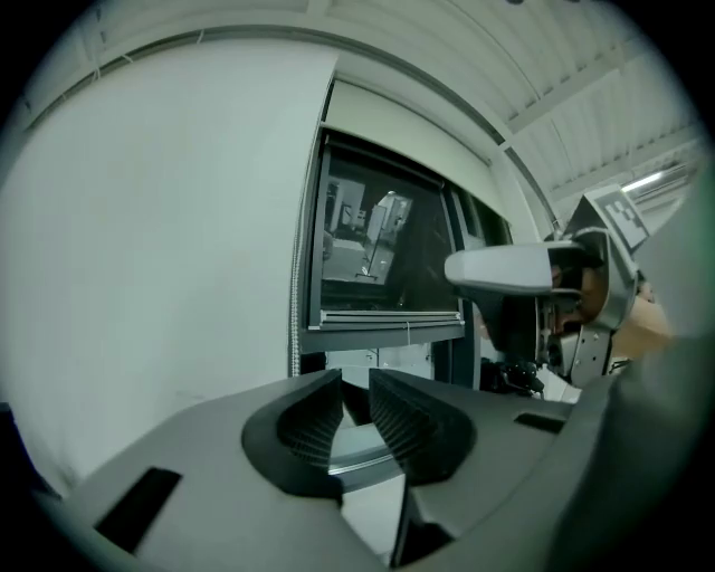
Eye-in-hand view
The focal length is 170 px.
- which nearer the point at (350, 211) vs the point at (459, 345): The point at (350, 211)
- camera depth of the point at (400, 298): 23.5 inches
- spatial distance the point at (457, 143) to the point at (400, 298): 48.5 inches
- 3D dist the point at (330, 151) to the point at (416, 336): 32.0 inches
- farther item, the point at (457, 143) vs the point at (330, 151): The point at (457, 143)
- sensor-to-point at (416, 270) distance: 25.3 inches
